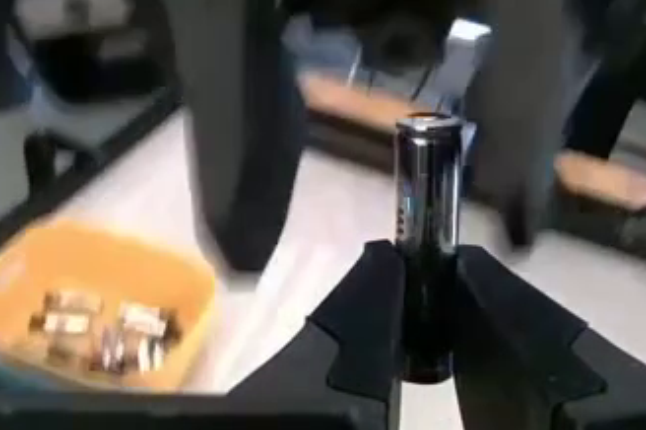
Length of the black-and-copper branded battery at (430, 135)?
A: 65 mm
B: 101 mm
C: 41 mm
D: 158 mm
C
